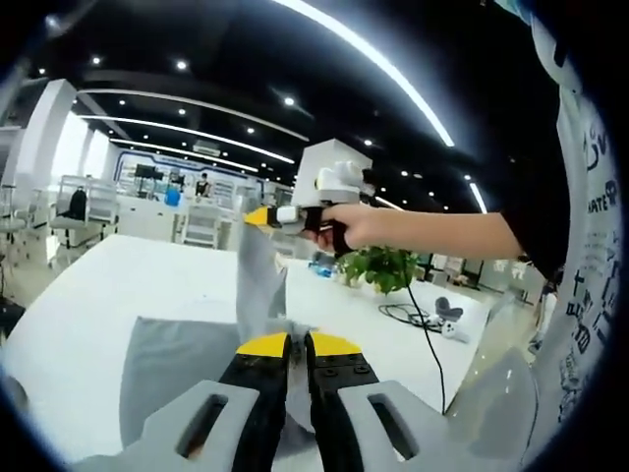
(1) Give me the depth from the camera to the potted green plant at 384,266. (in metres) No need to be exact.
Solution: The potted green plant at 384,266 sits 0.9 metres from the camera.
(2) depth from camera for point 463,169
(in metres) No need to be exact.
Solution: Measured from the camera, point 463,169 is 3.0 metres away.
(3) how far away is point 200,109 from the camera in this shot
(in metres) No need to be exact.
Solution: The picture puts point 200,109 at a depth of 3.4 metres.
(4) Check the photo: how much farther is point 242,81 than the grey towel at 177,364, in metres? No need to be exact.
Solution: The additional distance from the camera to point 242,81, beyond the grey towel at 177,364, is 2.2 metres.
